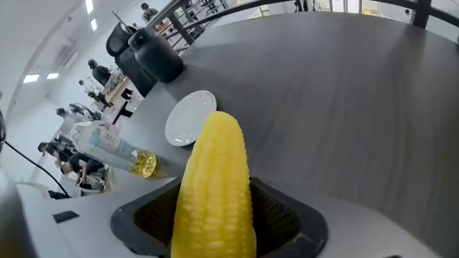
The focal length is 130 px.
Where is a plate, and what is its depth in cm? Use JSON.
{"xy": [190, 117], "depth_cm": 28.2}
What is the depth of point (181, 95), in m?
0.358
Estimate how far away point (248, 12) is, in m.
2.489
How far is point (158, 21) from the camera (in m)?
0.860
